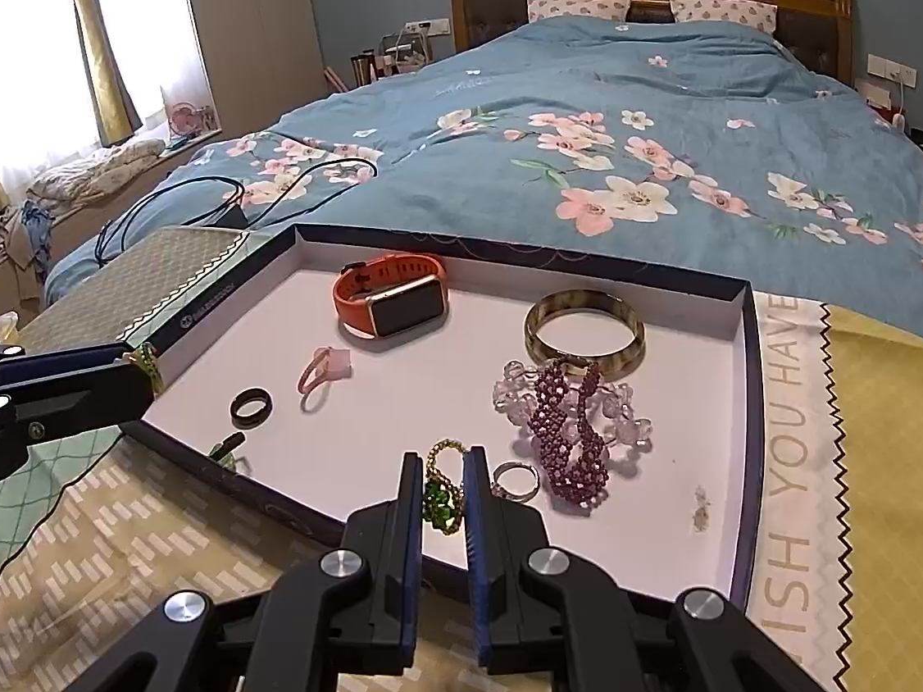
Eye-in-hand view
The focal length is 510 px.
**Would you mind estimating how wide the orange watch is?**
6.2 cm

